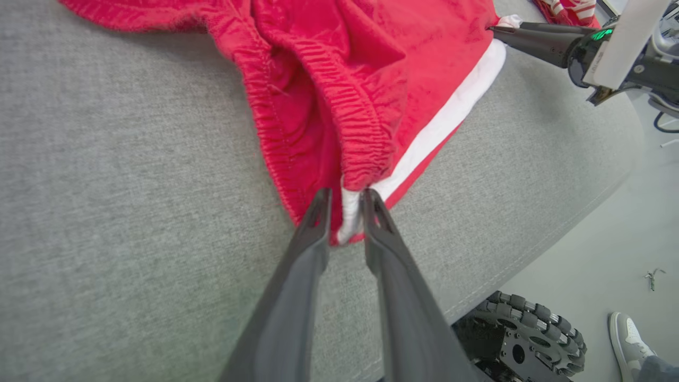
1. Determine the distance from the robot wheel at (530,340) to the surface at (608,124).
32.4 centimetres or so.
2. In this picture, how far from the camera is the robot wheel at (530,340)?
Depth: 37.6 centimetres.
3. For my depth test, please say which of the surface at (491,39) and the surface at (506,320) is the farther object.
I'd go with the surface at (506,320).
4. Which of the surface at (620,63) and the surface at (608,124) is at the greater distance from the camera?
That would be the surface at (608,124).
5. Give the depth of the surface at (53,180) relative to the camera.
8.4 centimetres, roughly.
